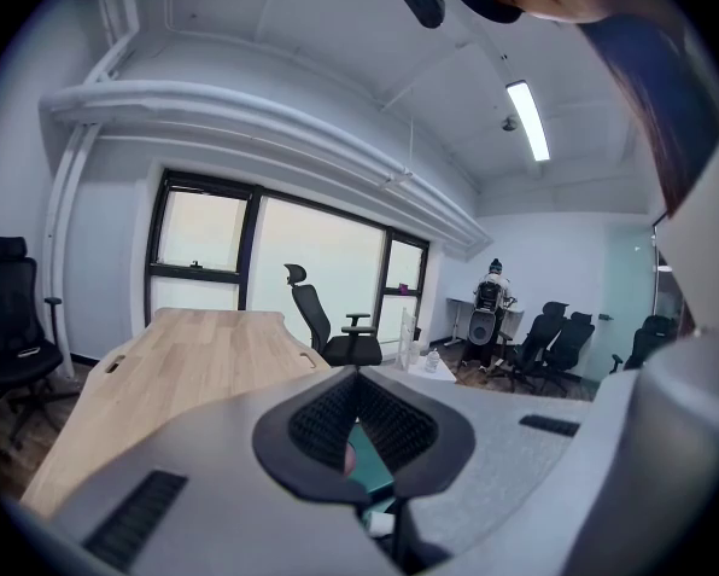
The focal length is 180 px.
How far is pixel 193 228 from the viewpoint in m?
1.23

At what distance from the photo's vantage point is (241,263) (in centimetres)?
150.5

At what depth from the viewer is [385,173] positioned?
1.44m

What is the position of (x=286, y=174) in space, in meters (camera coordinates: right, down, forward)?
(-0.635, -0.987, 1.357)

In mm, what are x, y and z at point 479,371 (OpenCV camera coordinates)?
(1699, 1194, 2206)

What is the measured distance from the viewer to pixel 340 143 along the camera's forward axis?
1.09 m

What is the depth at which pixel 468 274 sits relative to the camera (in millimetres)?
3202

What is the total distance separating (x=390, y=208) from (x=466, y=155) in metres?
1.88

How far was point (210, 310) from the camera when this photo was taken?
0.92m

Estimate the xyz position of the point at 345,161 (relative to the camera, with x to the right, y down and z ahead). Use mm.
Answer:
(-113, -1053, 1317)

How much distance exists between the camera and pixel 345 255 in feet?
7.13

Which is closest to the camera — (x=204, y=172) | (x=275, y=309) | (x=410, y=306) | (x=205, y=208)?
(x=204, y=172)

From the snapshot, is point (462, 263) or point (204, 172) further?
point (462, 263)

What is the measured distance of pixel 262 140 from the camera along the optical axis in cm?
104.8

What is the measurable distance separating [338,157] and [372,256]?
133.8cm

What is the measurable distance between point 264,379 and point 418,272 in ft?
9.34

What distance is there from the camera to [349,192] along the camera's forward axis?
1741 millimetres

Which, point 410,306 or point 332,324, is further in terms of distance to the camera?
point 410,306

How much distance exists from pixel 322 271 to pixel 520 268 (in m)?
3.14

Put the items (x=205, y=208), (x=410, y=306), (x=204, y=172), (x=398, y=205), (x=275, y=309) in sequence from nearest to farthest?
1. (x=204, y=172)
2. (x=205, y=208)
3. (x=275, y=309)
4. (x=398, y=205)
5. (x=410, y=306)

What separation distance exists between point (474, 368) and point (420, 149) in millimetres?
3164

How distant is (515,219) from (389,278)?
8.315 ft
